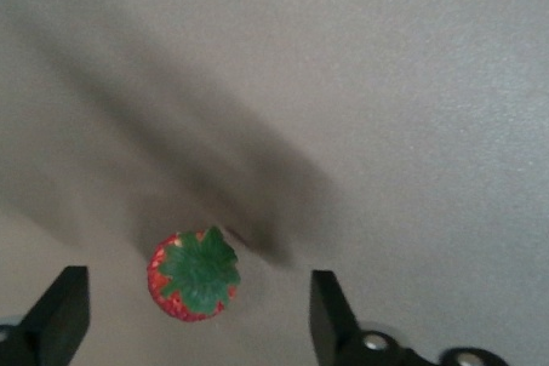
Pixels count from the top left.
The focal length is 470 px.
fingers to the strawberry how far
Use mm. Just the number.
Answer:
11
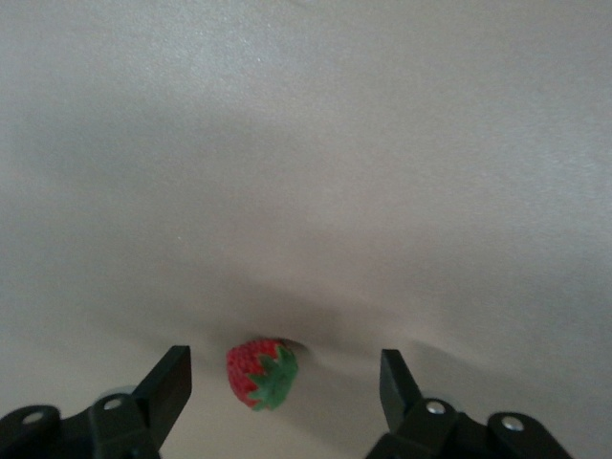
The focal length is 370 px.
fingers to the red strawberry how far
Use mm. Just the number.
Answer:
11
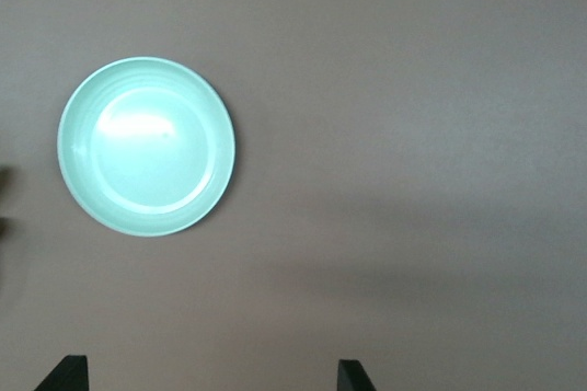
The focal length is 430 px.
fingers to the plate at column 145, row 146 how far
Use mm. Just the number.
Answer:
377
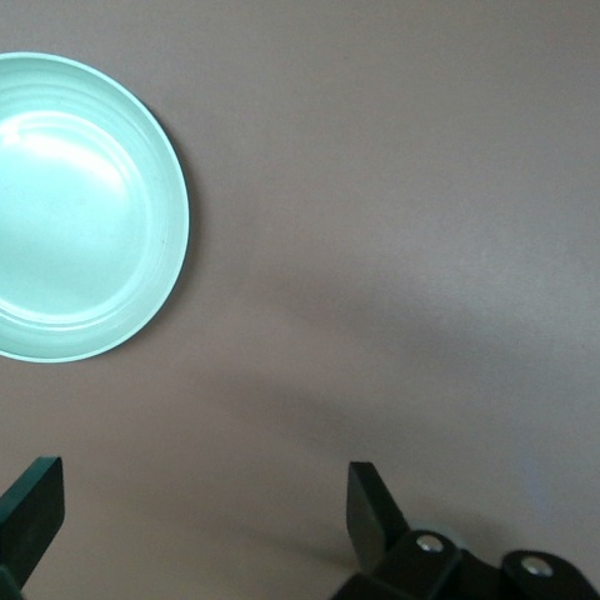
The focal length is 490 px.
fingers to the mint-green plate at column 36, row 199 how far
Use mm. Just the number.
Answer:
250
